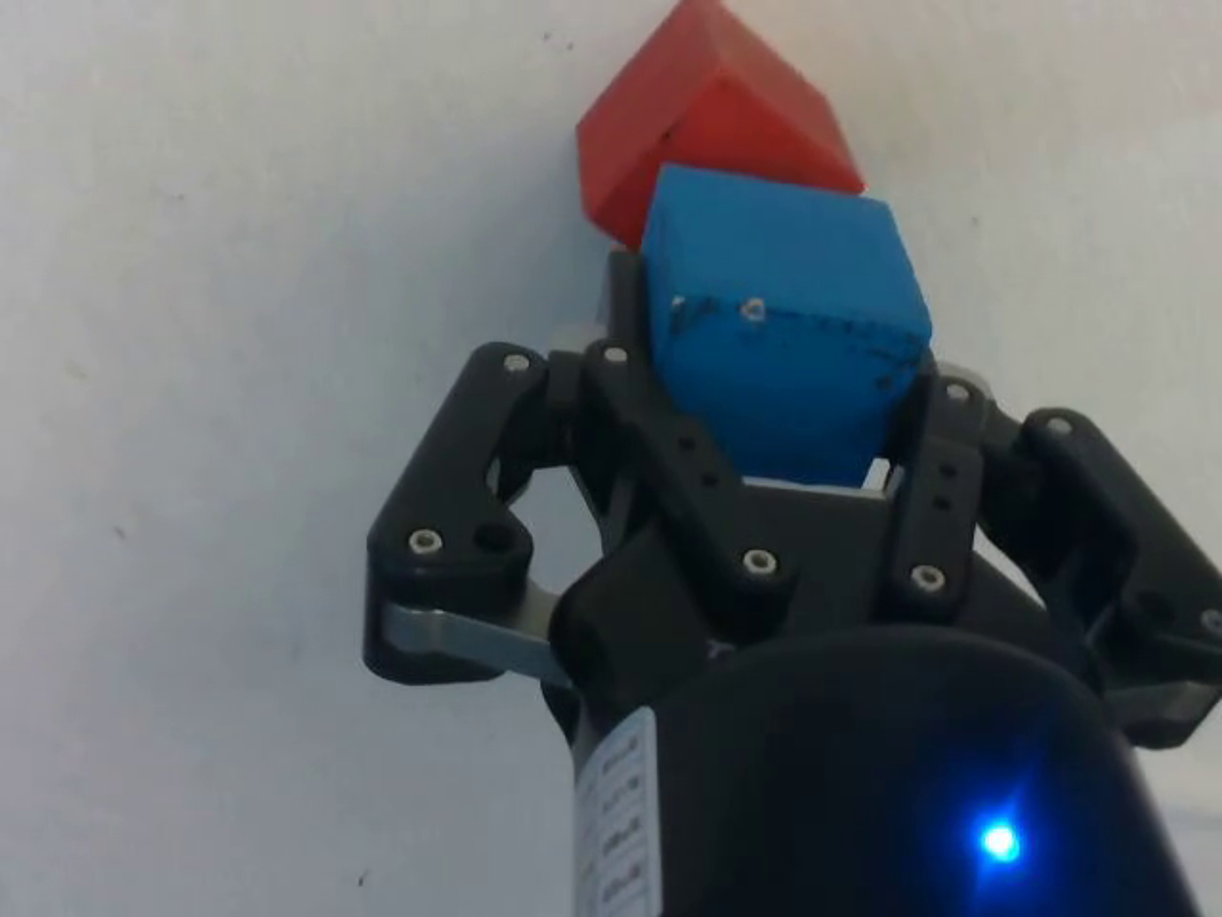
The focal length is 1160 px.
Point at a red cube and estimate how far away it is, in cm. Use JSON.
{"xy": [709, 113], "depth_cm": 26.4}
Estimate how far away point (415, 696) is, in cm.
48.2
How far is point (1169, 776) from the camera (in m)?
0.561
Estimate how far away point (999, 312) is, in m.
0.369
